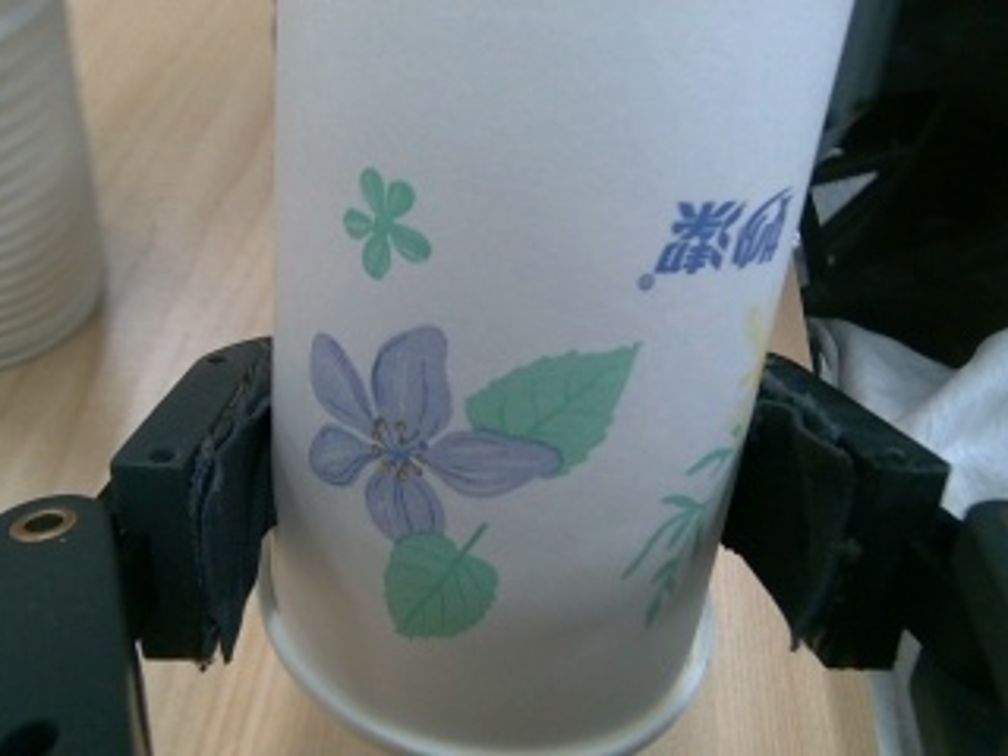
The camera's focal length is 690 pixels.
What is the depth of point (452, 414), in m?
0.07
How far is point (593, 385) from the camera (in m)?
0.06
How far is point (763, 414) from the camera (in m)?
0.09
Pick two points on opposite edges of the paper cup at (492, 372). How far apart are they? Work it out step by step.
Real span: about 5.2 cm
Endpoints: (278, 366), (756, 380)
Span in the image = sqrt((756 - 278)^2 + (380 - 366)^2) = 478 px
